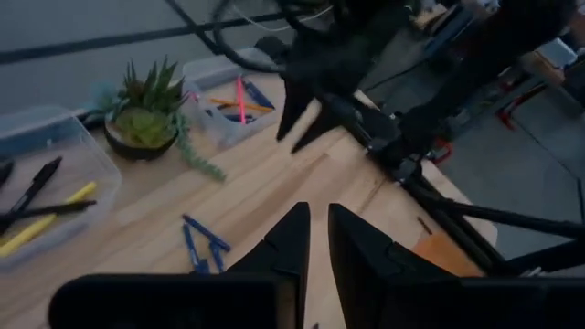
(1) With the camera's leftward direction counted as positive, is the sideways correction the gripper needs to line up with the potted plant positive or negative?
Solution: Positive.
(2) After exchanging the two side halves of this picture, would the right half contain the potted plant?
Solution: Yes.
